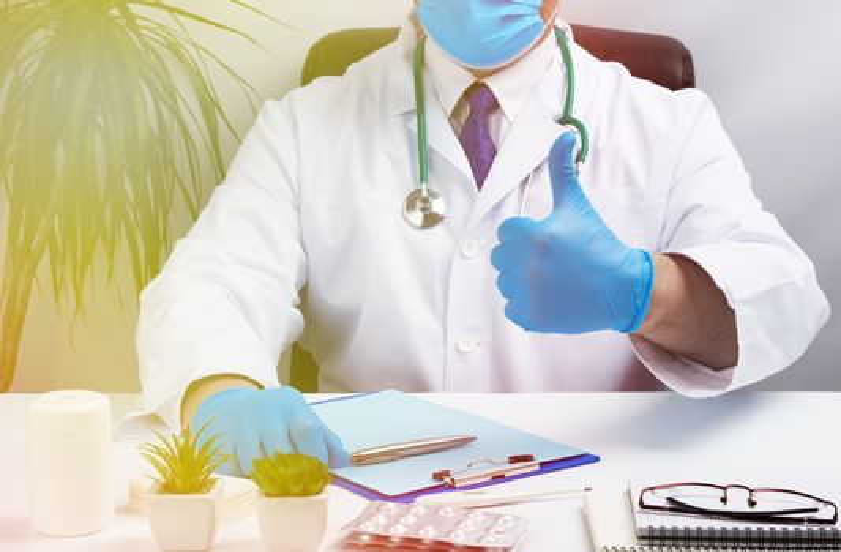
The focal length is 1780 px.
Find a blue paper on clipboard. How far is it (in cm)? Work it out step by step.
Pixel: (426, 425)
Edges: (316, 412), (597, 456)
Apparent size = √((597 - 316)² + (456 - 412)²) = 284 px
Actual size ≈ 24.6 cm
Distance = focal length × actual size / apparent size = 1780 × 24.6 / 284 = 154.2 cm
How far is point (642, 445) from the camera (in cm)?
154.5
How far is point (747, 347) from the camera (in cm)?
167.3
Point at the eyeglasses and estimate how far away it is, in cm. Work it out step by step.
Pixel: (739, 503)
Edges: (639, 494), (837, 511)
Apparent size = √((837 - 639)² + (511 - 494)²) = 199 px
Actual size ≈ 14.7 cm
Distance = focal length × actual size / apparent size = 1780 × 14.7 / 199 = 131.5 cm
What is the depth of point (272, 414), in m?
1.448
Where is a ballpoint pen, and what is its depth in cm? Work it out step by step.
Pixel: (407, 450)
Edges: (351, 459), (475, 437)
Apparent size = √((475 - 351)² + (459 - 437)²) = 126 px
Actual size ≈ 10.4 cm
Distance = focal length × actual size / apparent size = 1780 × 10.4 / 126 = 146.9 cm
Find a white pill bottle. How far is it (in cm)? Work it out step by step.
Pixel: (70, 462)
Edges: (68, 390), (71, 535)
Apparent size = √((71 - 68)² + (535 - 390)²) = 145 px
Actual size ≈ 10.6 cm
Distance = focal length × actual size / apparent size = 1780 × 10.6 / 145 = 130.1 cm
